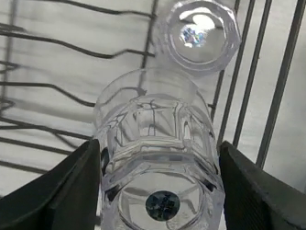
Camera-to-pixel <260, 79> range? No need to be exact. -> Approximately 29 centimetres
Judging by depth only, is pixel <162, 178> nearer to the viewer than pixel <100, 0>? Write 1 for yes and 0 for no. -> 1
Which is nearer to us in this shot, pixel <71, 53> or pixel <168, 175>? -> Pixel <168, 175>
